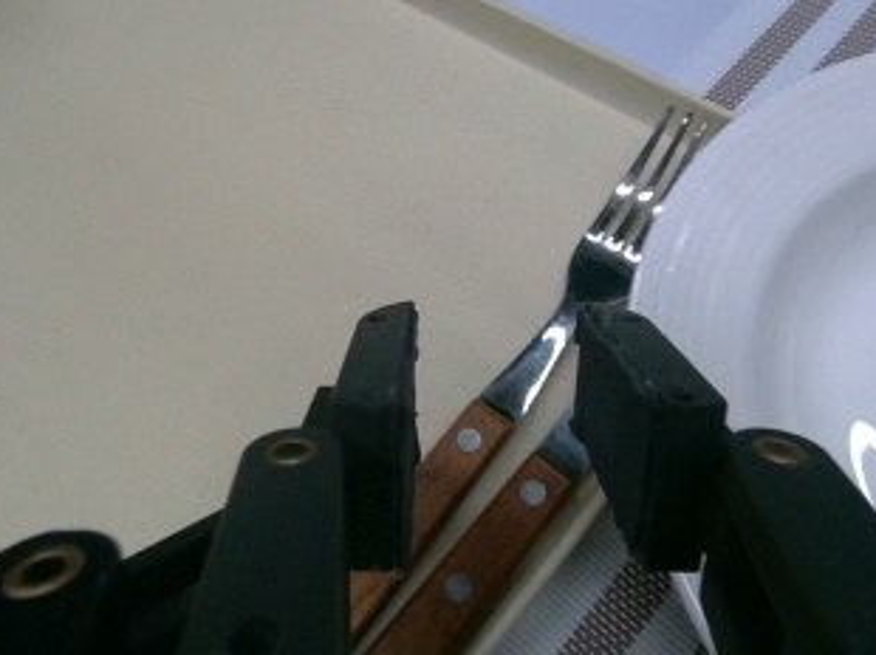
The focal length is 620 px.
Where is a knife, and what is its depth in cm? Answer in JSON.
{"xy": [445, 614], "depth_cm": 13.3}
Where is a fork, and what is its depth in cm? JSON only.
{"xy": [606, 255], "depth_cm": 18.0}
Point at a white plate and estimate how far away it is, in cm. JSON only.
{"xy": [840, 283], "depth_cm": 16.0}
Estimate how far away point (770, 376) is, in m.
0.142
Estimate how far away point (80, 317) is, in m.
0.193
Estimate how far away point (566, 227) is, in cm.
18.9
